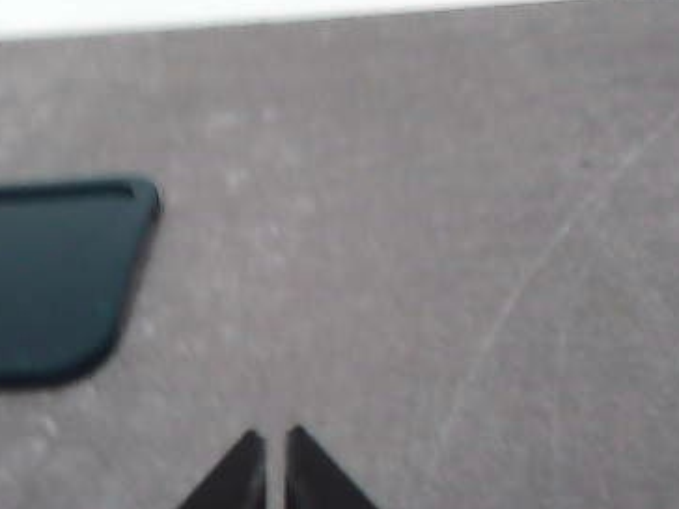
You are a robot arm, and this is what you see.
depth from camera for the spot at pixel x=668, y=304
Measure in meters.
0.350

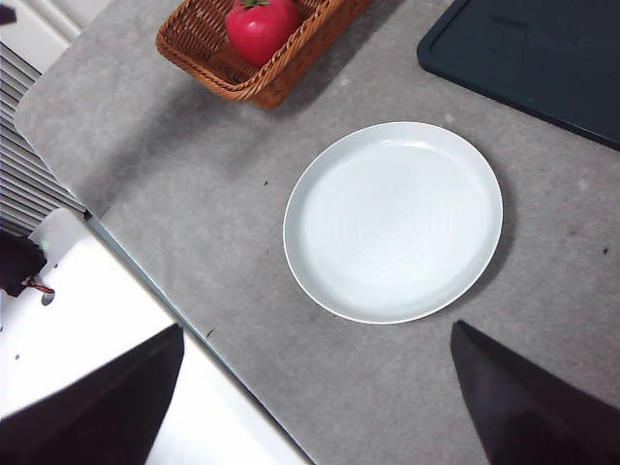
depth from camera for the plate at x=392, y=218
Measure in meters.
0.381

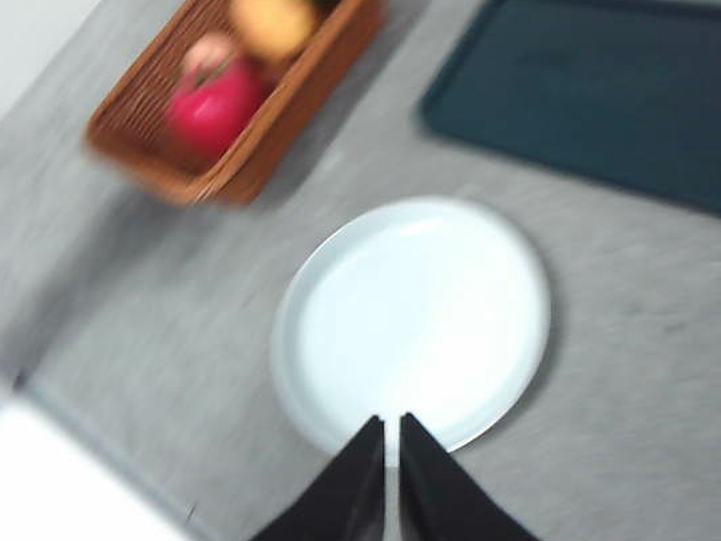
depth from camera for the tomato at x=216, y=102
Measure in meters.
0.509

